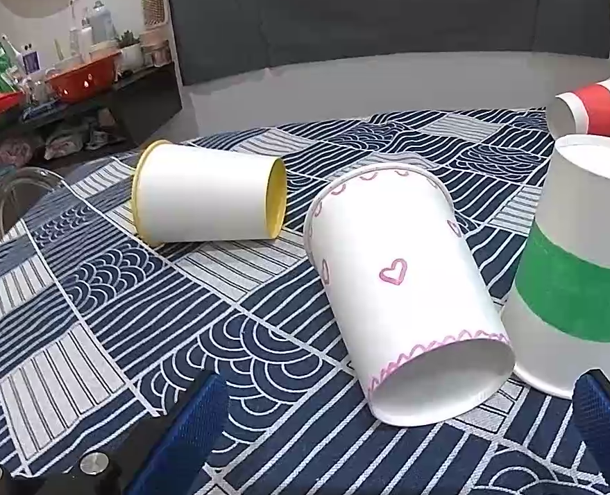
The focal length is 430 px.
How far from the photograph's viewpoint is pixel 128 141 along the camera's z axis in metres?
0.84

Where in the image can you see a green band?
(597, 274)

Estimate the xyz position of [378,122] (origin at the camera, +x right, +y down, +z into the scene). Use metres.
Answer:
(0.082, -0.146, 0.479)

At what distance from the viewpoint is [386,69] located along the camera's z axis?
0.99 meters

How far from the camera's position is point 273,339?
0.21 metres

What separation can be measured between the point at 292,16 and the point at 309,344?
37.58 inches

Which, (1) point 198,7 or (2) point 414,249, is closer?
(2) point 414,249

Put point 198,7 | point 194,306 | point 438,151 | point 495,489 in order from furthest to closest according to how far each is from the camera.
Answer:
point 198,7
point 438,151
point 194,306
point 495,489

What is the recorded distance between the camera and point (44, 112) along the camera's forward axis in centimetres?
81.2

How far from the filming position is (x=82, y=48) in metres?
0.95

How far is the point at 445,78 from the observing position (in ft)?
3.21

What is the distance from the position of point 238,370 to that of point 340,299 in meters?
0.07

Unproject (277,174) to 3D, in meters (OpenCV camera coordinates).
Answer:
(-0.019, -0.049, 0.288)

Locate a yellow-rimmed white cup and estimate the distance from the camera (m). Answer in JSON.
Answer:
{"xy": [209, 199], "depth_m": 0.259}

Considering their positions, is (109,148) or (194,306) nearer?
(194,306)

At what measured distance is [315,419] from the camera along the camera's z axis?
0.16 meters

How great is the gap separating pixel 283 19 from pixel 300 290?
0.92 metres

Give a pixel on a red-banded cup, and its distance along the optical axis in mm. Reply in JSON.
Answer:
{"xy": [598, 109], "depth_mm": 324}

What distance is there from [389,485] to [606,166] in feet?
0.43

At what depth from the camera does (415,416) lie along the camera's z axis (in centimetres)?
14.6
